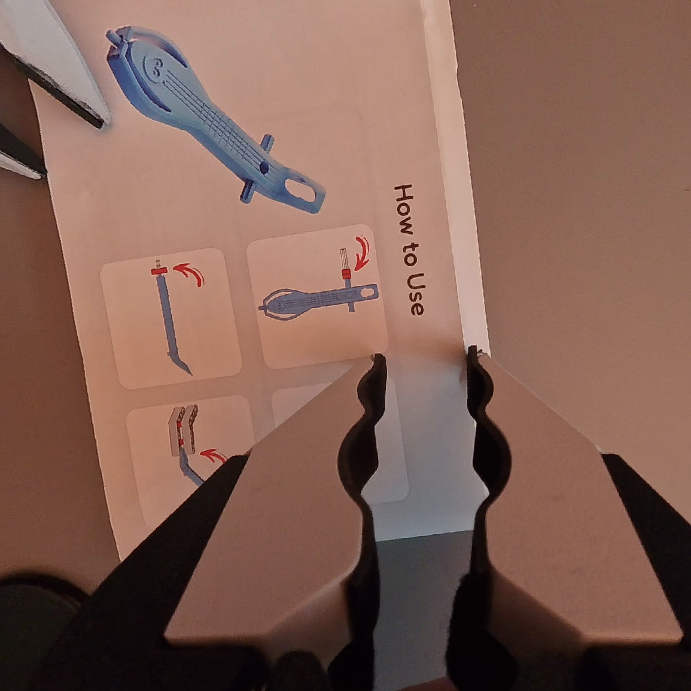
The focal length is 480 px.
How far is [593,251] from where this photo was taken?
0.484 feet

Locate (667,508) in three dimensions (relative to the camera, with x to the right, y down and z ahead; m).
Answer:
(0.054, 0.028, 0.071)

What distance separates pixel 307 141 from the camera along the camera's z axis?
0.167m

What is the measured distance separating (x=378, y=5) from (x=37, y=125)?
0.383 ft

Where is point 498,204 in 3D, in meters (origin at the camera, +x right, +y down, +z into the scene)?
(0.050, -0.044, 0.155)

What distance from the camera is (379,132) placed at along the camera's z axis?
16.3 cm

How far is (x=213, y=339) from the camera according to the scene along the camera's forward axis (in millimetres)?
172

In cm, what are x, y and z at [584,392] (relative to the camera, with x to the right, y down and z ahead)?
(7.8, 1.6, 14.6)

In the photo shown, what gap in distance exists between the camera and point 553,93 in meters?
0.152

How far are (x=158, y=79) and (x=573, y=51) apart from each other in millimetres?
131

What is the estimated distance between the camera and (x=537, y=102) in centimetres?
15.3

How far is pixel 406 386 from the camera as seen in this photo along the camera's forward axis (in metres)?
0.158

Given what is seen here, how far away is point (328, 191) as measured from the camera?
6.51 inches

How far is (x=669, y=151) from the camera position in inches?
5.67

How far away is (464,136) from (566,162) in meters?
0.033
